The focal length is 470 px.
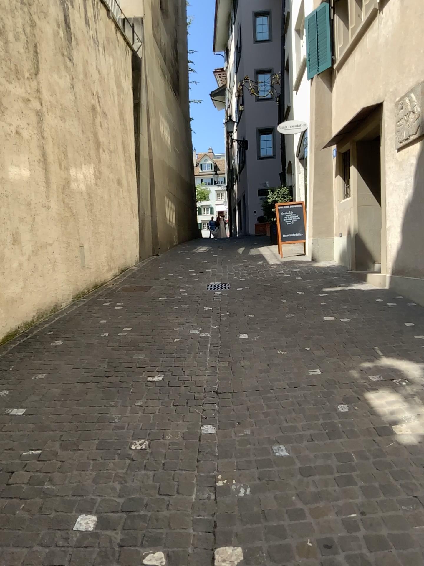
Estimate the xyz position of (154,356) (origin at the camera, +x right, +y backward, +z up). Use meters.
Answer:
(-0.52, -4.21, -0.67)

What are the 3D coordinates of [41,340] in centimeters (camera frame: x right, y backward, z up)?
(-174, -476, -60)

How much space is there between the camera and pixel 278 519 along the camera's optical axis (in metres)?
2.11

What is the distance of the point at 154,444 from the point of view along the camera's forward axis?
276 centimetres

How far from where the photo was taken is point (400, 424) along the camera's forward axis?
9.25 ft

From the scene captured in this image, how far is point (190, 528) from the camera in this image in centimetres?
209

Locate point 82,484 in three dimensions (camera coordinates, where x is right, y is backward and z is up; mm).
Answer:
(-672, -2404, -1039)

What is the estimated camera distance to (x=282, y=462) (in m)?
2.54

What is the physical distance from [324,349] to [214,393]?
127cm

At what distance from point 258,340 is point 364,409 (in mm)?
1615

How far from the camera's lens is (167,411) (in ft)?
10.4

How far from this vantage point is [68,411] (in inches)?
125

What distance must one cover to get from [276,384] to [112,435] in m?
1.29

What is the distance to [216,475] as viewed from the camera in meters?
2.46

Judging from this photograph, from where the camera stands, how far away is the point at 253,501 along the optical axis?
7.36ft

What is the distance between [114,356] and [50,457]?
5.26 ft

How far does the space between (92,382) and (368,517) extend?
7.47ft
